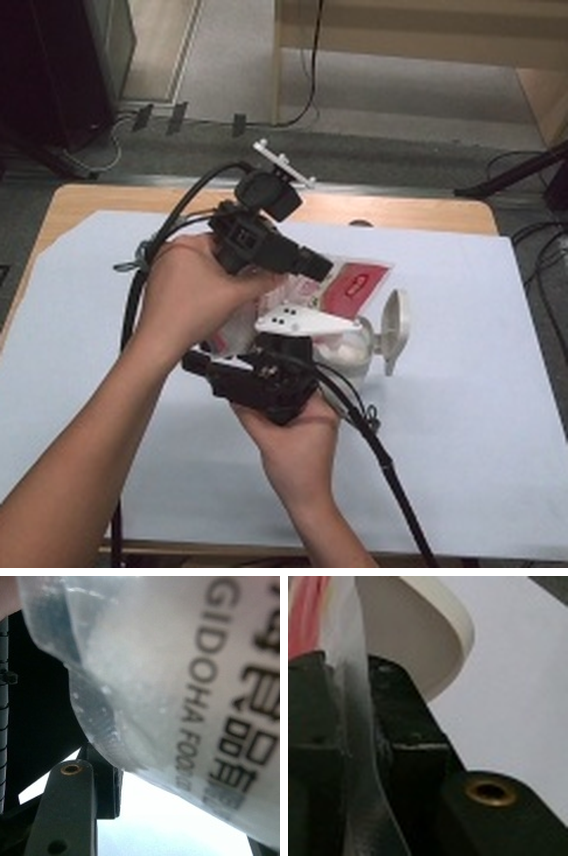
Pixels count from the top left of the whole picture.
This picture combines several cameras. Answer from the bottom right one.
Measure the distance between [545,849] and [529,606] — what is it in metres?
0.428

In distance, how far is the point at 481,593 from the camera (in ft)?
1.514

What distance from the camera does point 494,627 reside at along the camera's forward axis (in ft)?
1.495

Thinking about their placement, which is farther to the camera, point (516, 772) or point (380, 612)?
point (516, 772)

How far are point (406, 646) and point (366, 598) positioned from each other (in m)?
0.023

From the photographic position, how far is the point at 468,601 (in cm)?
45.2

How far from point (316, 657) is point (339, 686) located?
0.019 meters

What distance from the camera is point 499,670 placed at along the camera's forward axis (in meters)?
0.445

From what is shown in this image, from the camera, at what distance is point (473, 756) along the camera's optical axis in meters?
0.408

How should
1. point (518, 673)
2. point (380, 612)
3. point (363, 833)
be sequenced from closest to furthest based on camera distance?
point (363, 833) → point (380, 612) → point (518, 673)

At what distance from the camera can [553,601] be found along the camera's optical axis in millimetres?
494

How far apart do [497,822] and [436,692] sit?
0.155 m

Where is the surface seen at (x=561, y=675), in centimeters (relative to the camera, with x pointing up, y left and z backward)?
(3.1, -9.6, -47.1)

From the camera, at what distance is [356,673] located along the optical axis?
0.315 feet

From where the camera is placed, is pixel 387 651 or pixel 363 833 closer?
pixel 363 833

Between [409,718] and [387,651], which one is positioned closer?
[409,718]

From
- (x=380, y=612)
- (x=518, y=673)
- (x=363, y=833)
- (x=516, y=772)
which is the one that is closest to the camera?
(x=363, y=833)

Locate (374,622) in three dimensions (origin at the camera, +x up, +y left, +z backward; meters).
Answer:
(0.034, 0.020, -0.214)

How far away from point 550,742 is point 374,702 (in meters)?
0.360

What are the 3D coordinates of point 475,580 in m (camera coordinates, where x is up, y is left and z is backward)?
(0.105, -0.035, -0.464)

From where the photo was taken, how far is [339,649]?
0.349ft

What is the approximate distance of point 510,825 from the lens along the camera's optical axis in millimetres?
73
